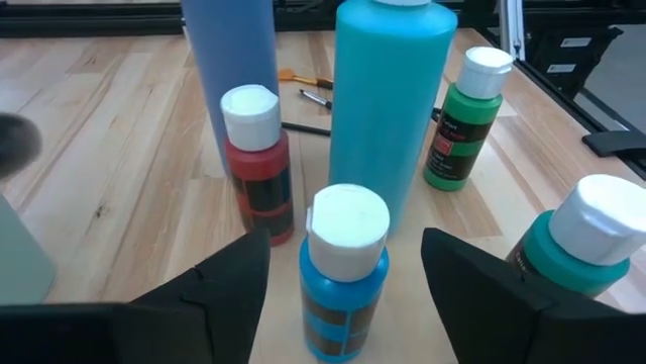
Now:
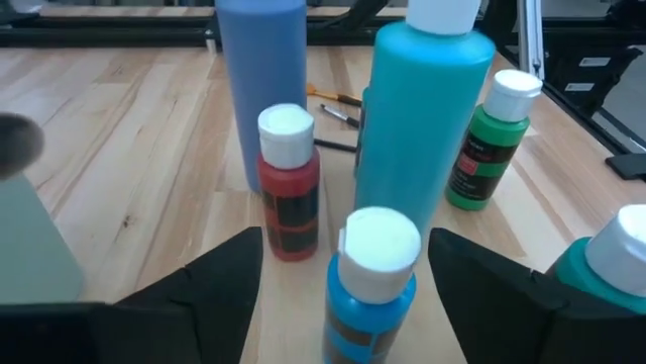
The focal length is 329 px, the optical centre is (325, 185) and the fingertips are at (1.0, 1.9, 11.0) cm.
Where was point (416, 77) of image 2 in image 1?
[377, 51]
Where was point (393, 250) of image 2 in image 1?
[361, 225]
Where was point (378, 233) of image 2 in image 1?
[345, 209]
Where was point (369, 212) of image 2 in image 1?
[337, 189]
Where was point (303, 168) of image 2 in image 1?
[270, 150]
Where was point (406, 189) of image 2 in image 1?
[379, 169]
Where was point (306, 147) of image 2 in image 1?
[272, 128]
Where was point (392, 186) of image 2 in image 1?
[364, 166]
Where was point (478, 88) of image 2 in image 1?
[443, 61]
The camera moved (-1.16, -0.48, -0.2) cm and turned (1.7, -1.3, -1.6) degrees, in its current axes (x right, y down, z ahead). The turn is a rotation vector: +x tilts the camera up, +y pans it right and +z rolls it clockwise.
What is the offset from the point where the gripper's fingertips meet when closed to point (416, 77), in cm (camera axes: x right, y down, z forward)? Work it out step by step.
Match in image 1: (377, 51)
Lens distortion: small
With the camera's turn undone = (377, 51) rotated by (-1.7, 1.3, 1.6) degrees = (388, 63)
Parallax in x = 388 − 416 = -28 px
Pixels from centre = 388 − 325 = 63 px
Depth = (focal length × move right − pixels from centre × move ahead) / parallax = (329 × (-1.16) − 63 × (-0.2)) / (-28) = (-381.64 − (-12.6)) / (-28) = -369.04 / (-28) = 13.2 cm
Right of the camera = (x − centre x) × depth / focal length = (416 − 325) × 13.2 / 329 = 3.7 cm
Down from the camera = (y − centre y) × depth / focal length = (77 − 185) × 13.2 / 329 = -4.3 cm
Offset = (right, down, depth) − fingertips = (3.7, -4.3, 13.2) − (1.0, 1.9, 11.0) = (2.7, -6.2, 2.2) cm
Between the fingers? no
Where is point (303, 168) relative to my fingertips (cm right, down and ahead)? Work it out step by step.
Match in image 1: (270, 150)
Lens distortion: small
With the camera's turn undone = (270, 150) rotated by (-1.7, 1.3, 1.6) degrees = (279, 159)
Parallax in x = 279 − 303 = -24 px
Pixels from centre = 279 − 325 = -46 px
Depth = (focal length × move right − pixels from centre × move ahead) / parallax = (329 × (-1.16) − (-46) × (-0.2)) / (-24) = (-381.64 − 9.2) / (-24) = -390.84 / (-24) = 16.3 cm
Right of the camera = (x − centre x) × depth / focal length = (303 − 325) × 16.3 / 329 = -1.1 cm
Down from the camera = (y − centre y) × depth / focal length = (168 − 185) × 16.3 / 329 = -0.8 cm
Offset = (right, down, depth) − fingertips = (-1.1, -0.8, 16.3) − (1.0, 1.9, 11.0) = (-2.1, -2.7, 5.3) cm
Between the fingers? no
